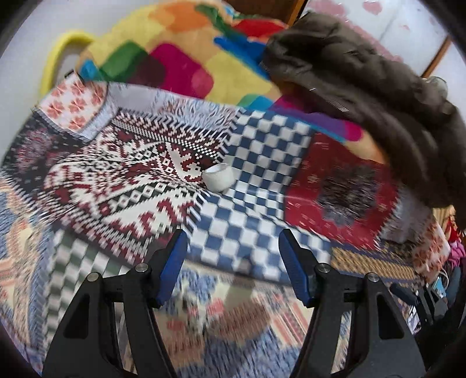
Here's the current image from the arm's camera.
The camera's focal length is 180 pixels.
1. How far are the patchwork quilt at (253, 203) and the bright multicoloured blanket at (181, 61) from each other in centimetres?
25.2 centimeters.
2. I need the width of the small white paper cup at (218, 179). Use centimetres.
3.6 centimeters.
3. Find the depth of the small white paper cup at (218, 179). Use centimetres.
20.2 centimeters.
